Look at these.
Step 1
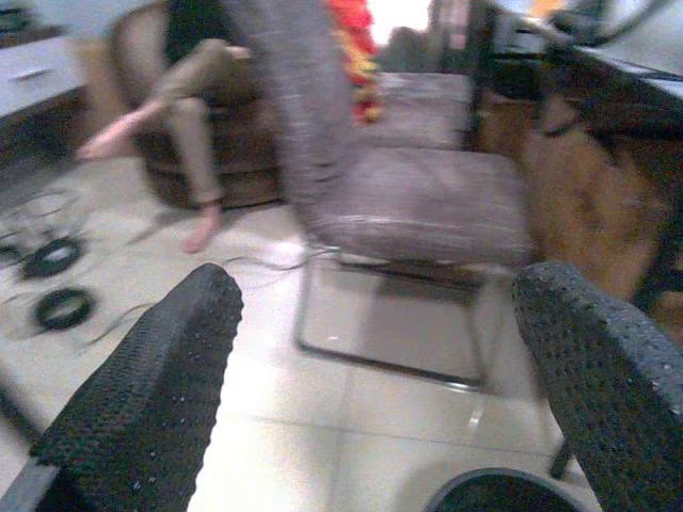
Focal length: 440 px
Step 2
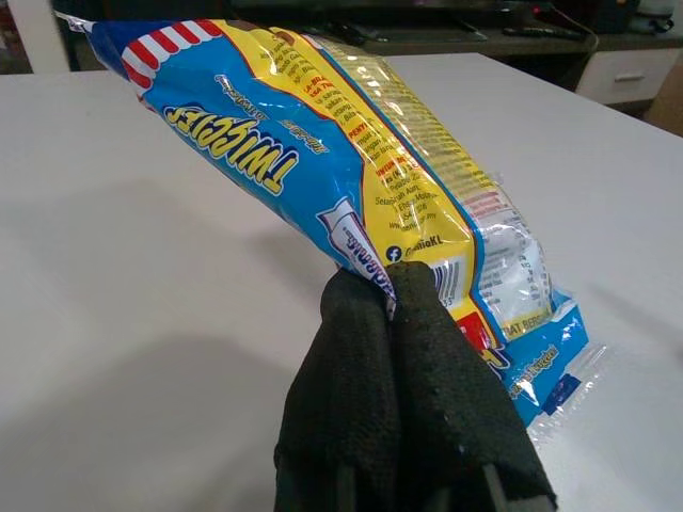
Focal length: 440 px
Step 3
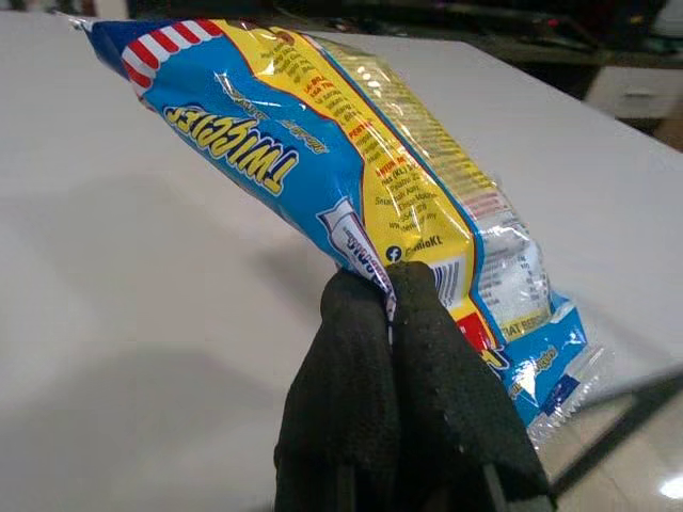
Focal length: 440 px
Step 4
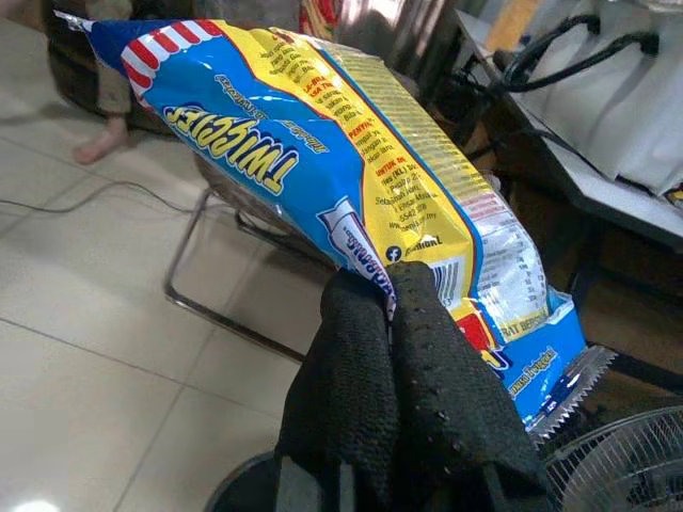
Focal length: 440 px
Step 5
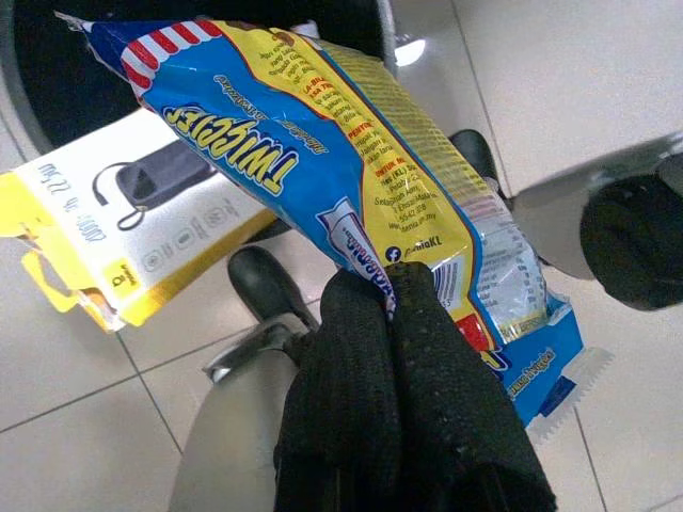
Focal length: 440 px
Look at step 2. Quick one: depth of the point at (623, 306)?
0.239 m
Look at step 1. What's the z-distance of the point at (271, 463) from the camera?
0.854 m
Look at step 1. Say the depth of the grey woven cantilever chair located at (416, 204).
0.860 m
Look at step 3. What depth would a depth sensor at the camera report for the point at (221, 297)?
0.228 m
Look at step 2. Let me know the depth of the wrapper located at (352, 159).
0.104 m
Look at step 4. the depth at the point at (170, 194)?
1.236 m
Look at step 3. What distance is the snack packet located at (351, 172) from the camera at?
0.103 m
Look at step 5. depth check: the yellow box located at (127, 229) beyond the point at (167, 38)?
yes
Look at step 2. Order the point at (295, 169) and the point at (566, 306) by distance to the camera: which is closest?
the point at (295, 169)
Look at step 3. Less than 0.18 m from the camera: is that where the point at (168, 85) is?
yes
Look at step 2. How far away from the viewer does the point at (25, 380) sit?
0.167 m
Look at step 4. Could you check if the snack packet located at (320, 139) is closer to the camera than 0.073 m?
no
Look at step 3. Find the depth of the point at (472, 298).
0.120 m
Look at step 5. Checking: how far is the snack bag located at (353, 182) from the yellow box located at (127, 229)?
0.200 m
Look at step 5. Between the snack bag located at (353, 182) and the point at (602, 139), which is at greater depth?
the point at (602, 139)
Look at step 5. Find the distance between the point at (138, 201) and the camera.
0.258 m
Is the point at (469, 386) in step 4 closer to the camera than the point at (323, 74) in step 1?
yes
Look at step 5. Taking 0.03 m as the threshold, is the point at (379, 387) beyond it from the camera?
yes
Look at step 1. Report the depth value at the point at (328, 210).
0.846 m
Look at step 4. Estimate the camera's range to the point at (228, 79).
0.103 m
